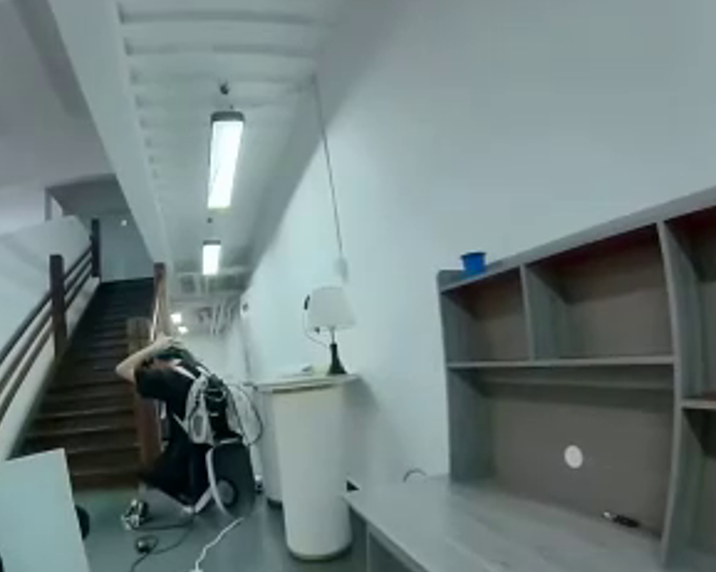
Operator: If I'm looking through this camera, how far away is the point at <313, 95>?
Robot: 2.36m
Operator: How far does the camera sit from the point at <248, 404>?
Robot: 2.02m
Operator: Let me check the distance from the point at <548, 286> to the point at <248, 404>.
Robot: 1.73m
